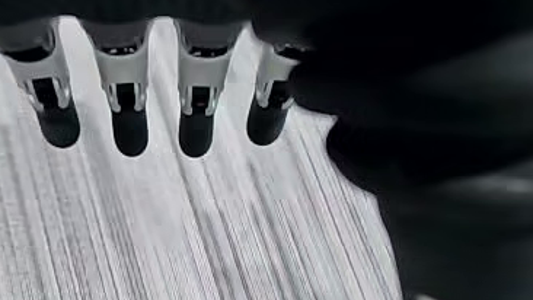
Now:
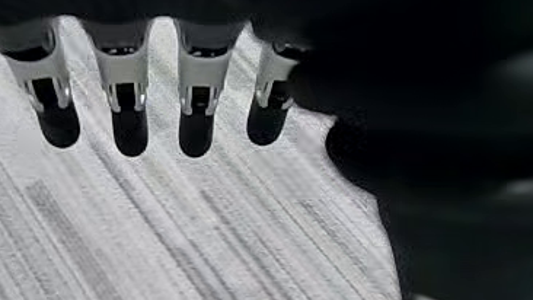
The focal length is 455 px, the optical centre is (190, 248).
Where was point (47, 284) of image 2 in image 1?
[66, 207]
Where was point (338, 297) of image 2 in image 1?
out of view
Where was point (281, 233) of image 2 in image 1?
[312, 232]
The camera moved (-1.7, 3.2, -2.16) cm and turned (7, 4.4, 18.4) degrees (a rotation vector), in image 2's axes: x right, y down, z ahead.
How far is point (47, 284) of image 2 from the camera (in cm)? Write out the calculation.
In image 1: (66, 207)
Lens distortion: small
Corrected for the turn = (66, 207) rotated by (-7, -4.4, -18.4) degrees = (30, 309)
Parallax in y = 309 - 284 = 25 px
Pixels from centre = 309 - 248 = 61 px
Depth = (focal length * move down - pixels from centre * move ahead) / parallax = (455 * 3.2 - 61 * (-2.16)) / 25 = (1456 - (-131.76)) / 25 = 1587.76 / 25 = 63.5 cm
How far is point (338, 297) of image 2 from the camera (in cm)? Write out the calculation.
In image 1: out of view, so can't triangulate
Estimated depth ≈ 65.2 cm
